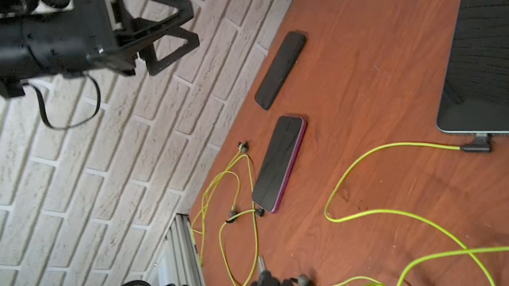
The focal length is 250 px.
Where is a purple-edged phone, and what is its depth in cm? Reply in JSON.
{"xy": [281, 164], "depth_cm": 37.7}
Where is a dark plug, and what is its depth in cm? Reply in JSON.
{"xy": [265, 277], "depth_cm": 8.8}
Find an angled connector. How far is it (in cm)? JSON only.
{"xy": [477, 145], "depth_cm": 19.5}
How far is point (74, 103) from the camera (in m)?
0.489
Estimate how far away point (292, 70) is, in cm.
44.7
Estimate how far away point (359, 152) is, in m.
0.285
